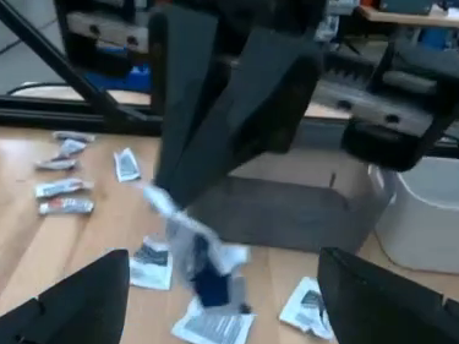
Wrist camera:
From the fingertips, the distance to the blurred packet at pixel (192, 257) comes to 15mm.
